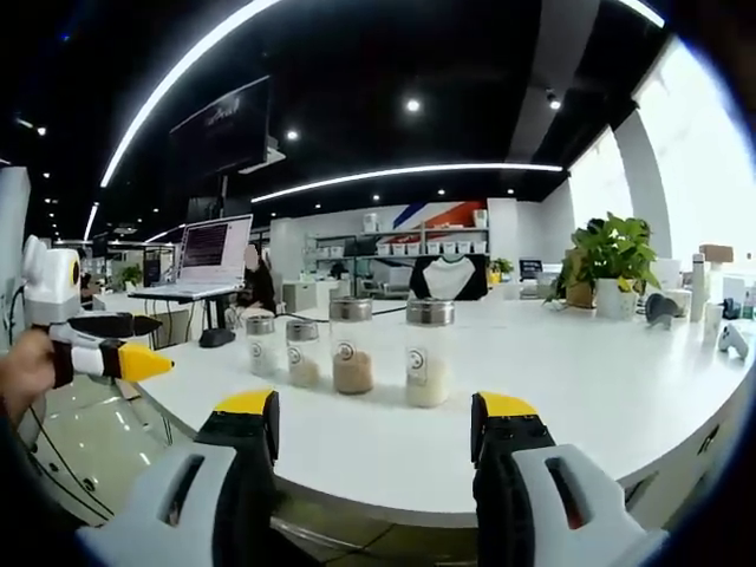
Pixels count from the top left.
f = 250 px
[request] depth check: the laptop at pixel (214, 245) vs the seasoning bottle at pixel (302, 343), which is farther
[reply] The laptop.
[request] Can I get the width of the jar at pixel (350, 313)? No need to be exact.
[reply] 4 cm.
[request] Camera-to-jar at pixel (350, 313) range? No need to be exact.
[reply] 29 cm.
[request] Estimate how far the jar at pixel (350, 313) lies from the laptop at pixel (214, 245) in the physical scene. No need to be exact.
[reply] 75 cm.
